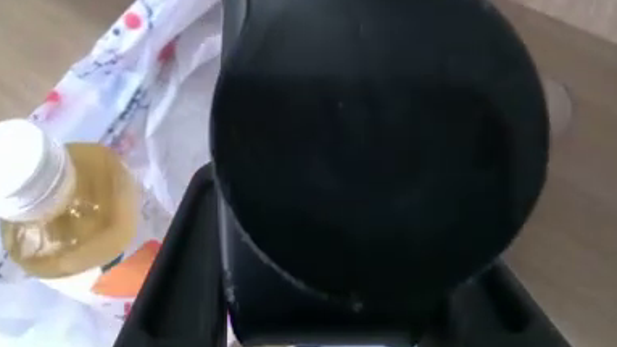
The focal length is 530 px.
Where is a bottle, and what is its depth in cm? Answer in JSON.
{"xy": [60, 191], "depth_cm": 22.1}
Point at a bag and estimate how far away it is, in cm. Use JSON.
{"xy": [16, 339], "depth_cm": 29.0}
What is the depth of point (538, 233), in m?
0.336
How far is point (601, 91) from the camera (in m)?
0.368
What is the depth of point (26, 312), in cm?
30.0
